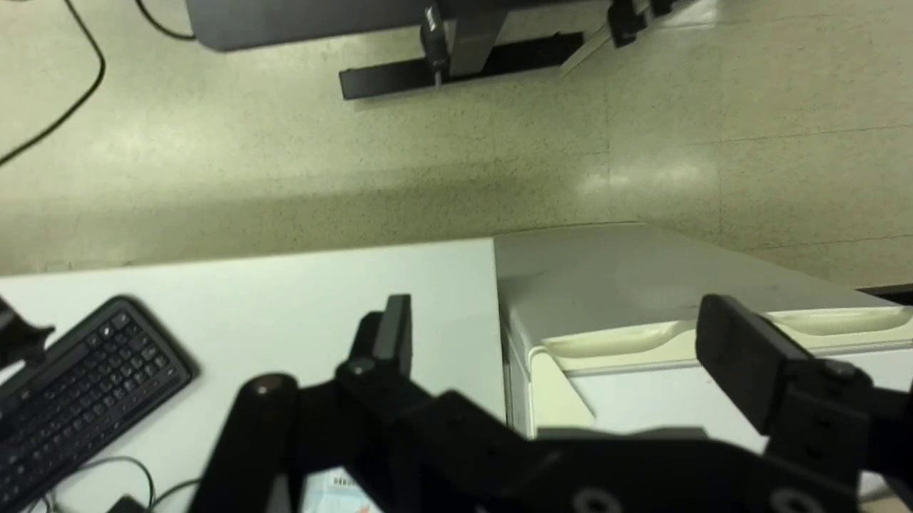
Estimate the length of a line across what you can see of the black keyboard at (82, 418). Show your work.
True size: about 14.3 cm
Opposite edges: (40, 364), (105, 448)
Apparent size = sqrt((105 - 40)^2 + (448 - 364)^2) = 106 px
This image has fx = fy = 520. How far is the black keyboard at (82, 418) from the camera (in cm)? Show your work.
Depth = focal length * true size / apparent size = 520 * 14.3 / 106 = 70.2 cm
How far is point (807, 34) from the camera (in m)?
1.341
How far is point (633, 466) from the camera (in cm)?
8.9
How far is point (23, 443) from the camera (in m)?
0.721
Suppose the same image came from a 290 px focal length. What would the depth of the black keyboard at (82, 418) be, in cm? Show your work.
Depth = focal length * true size / apparent size = 290 * 14.3 / 106 = 39.1 cm
